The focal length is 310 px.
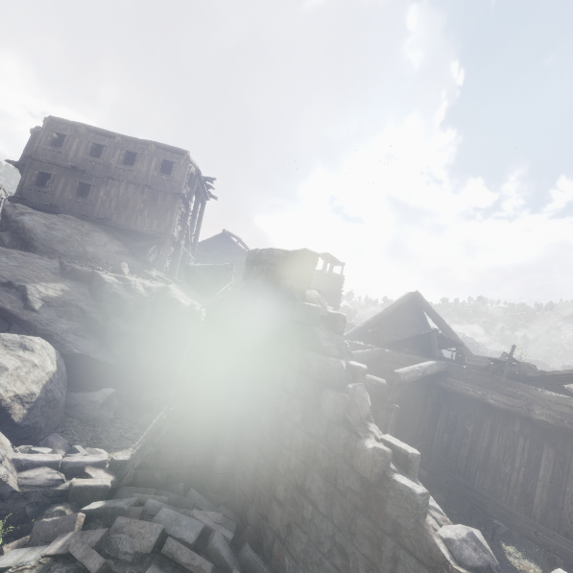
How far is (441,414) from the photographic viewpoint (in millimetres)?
9029

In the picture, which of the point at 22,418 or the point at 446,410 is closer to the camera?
the point at 22,418

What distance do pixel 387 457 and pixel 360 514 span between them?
32.1 inches

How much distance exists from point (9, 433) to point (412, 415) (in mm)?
10531

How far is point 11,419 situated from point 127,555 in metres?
4.78

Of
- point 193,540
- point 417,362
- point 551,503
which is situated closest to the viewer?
point 193,540

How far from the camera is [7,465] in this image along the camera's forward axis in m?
4.81

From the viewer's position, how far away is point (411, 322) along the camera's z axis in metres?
16.4

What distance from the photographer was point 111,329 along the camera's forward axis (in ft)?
37.8

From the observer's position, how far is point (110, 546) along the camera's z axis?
3.97 m

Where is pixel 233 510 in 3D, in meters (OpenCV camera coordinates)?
(-1.00, 4.23, 5.76)

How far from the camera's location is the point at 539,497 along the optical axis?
697cm

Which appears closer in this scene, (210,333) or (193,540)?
(193,540)

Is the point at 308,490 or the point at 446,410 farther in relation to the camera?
the point at 446,410

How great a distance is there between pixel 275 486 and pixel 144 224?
18.2 metres

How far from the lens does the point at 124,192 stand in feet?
63.3

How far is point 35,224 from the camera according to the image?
1570 centimetres

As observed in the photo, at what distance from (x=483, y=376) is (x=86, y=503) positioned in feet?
31.2

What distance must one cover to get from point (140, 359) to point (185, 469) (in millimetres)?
6726

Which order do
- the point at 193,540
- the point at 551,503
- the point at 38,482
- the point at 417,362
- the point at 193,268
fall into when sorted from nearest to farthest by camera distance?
the point at 193,540
the point at 38,482
the point at 551,503
the point at 417,362
the point at 193,268

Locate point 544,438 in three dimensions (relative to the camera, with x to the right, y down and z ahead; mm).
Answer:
(6058, 3567, 7231)

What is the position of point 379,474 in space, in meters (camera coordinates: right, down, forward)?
(1.11, 2.26, 3.67)

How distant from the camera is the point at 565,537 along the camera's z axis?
6.49m
